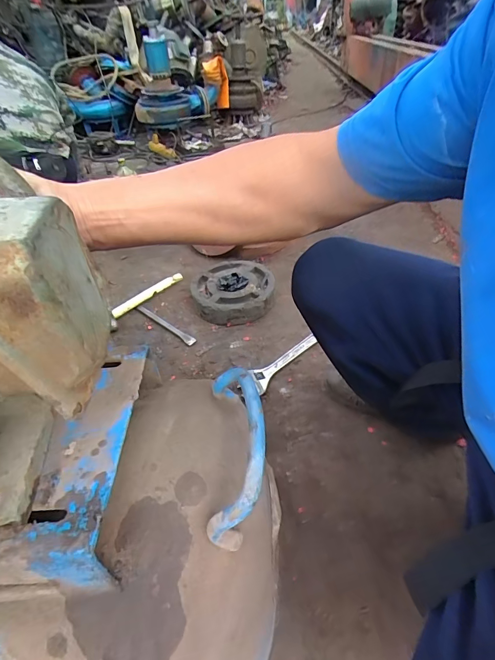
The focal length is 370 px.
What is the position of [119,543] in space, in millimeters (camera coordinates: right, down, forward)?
(-86, 143, 250)

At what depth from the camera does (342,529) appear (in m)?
0.623

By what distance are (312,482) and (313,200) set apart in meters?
0.529

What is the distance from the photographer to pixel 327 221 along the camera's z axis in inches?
15.64

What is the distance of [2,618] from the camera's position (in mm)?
240

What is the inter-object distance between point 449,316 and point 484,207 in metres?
0.232

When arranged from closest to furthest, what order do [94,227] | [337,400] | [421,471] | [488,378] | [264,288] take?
1. [488,378]
2. [94,227]
3. [421,471]
4. [337,400]
5. [264,288]

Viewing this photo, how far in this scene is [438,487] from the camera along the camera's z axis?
25.95 inches

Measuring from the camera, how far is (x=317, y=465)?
723 millimetres

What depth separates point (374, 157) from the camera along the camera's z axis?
31.2 cm

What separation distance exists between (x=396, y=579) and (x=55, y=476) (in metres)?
0.545

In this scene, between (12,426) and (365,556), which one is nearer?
(12,426)

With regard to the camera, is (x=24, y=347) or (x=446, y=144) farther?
(x=446, y=144)

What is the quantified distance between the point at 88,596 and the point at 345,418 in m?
0.637

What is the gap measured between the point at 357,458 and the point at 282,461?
148mm

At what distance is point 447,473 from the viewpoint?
2.228 feet

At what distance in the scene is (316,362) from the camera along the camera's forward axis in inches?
36.48

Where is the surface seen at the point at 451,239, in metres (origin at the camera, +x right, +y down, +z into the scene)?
(0.694, -0.308, 1.268)

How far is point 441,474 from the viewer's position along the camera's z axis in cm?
67.9

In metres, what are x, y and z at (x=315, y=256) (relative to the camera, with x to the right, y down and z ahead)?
(0.092, -0.099, 0.502)

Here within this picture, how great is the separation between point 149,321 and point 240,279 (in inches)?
11.66

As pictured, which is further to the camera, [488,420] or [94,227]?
[94,227]

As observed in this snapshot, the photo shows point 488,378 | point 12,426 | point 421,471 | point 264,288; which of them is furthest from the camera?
point 264,288
